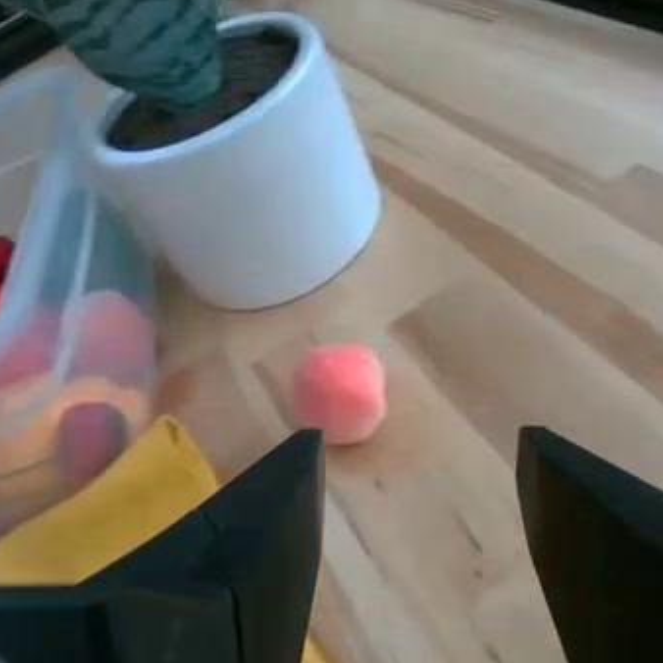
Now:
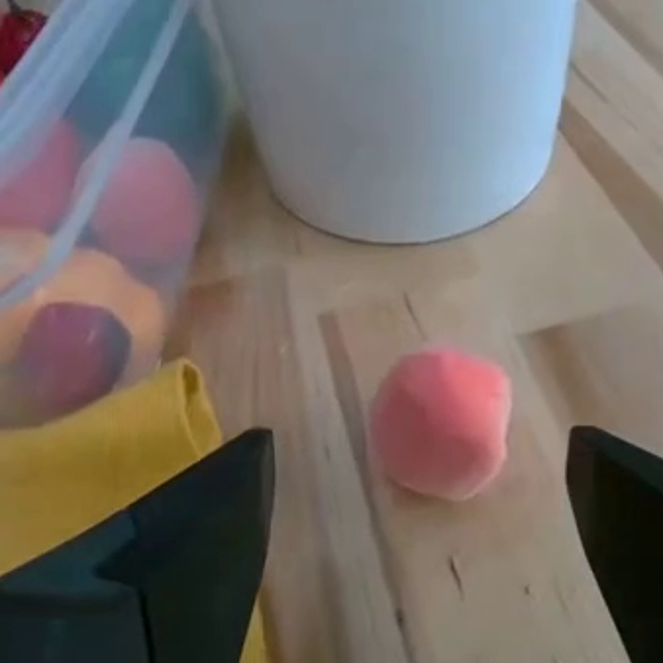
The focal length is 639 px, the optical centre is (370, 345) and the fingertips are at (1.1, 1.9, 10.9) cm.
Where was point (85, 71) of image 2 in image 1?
[44, 265]
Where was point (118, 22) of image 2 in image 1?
[57, 226]
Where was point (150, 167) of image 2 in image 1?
[105, 308]
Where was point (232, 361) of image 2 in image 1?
[201, 418]
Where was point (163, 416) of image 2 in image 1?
[166, 456]
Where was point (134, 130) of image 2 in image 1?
[85, 289]
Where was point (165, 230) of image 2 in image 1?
[129, 347]
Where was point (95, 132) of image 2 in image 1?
[59, 302]
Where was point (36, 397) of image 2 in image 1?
[77, 468]
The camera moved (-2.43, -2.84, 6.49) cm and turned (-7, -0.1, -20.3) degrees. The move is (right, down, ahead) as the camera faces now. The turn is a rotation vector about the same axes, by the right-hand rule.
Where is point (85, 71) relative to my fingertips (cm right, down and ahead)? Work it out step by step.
In image 1: (44, 265)
Lens distortion: small, but there's too little parallax to triangulate reliably
Depth ≈ 10.3 cm
Right of the camera = (x - centre x) * depth / focal length = (85 - 370) * 10.3 / 639 = -4.6 cm
Down from the camera = (y - centre y) * depth / focal length = (71 - 345) * 10.3 / 639 = -4.4 cm
Offset = (right, down, depth) - fingertips = (-4.6, -4.4, 10.3) - (1.1, 1.9, 10.9) = (-5.7, -6.3, -0.6) cm
Between the fingers? no
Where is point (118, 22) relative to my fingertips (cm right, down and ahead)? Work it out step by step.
In image 1: (57, 226)
Lens distortion: small
Without the rotation = (57, 226) rotated by (7, 0.1, 20.3) degrees = (123, 38)
Shift in y = 38 - 22 = 16 px
Pixels from centre = 38 - 345 = -307 px
Depth = (focal length * move down - pixels from centre * move ahead) / shift = (639 * (-2.84) - (-307) * 6.49) / 16 = (-1814.76 - (-1992.43)) / 16 = 177.67 / 16 = 11.1 cm
Right of the camera = (x - centre x) * depth / focal length = (118 - 370) * 11.1 / 639 = -4.4 cm
Down from the camera = (y - centre y) * depth / focal length = (22 - 345) * 11.1 / 639 = -5.6 cm
Offset = (right, down, depth) - fingertips = (-4.4, -5.6, 11.1) - (1.1, 1.9, 10.9) = (-5.5, -7.5, 0.2) cm
Between the fingers? no
